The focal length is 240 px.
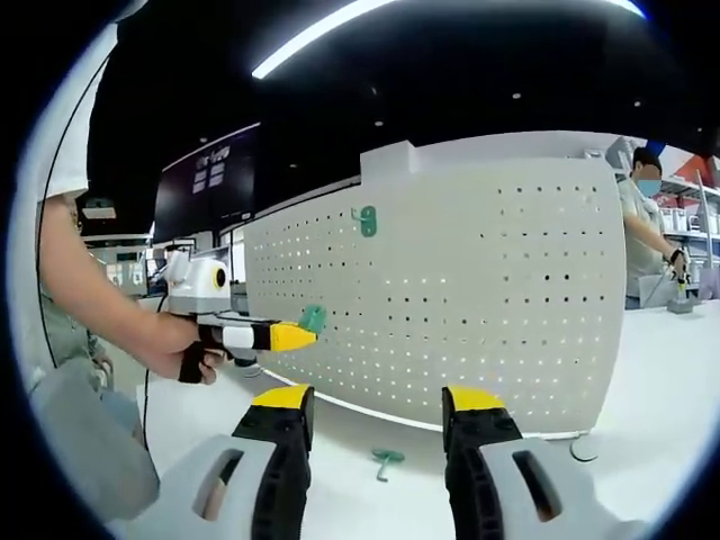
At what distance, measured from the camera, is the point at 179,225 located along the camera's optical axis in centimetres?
68.2

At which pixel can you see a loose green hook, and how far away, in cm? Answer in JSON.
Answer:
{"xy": [386, 459], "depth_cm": 23.8}

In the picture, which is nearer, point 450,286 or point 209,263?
point 209,263

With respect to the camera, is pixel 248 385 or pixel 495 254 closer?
pixel 495 254

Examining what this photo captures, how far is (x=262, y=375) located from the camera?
50.5 cm

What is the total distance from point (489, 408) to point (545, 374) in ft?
0.773

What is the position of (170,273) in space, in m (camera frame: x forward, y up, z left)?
(0.193, 0.003, 0.225)

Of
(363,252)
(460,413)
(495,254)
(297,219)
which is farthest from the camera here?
(297,219)

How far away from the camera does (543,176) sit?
8.20 inches

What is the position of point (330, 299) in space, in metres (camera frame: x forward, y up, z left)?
(0.384, -0.039, 0.070)

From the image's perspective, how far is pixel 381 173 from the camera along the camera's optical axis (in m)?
2.890

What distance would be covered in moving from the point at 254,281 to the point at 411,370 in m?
0.399

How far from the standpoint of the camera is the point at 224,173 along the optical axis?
640 mm

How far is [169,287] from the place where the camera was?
19.5 centimetres

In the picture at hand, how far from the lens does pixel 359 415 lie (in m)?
0.357

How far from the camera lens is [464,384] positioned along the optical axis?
27.8 centimetres

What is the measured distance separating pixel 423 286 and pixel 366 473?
0.839ft

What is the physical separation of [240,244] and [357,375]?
19.543 feet
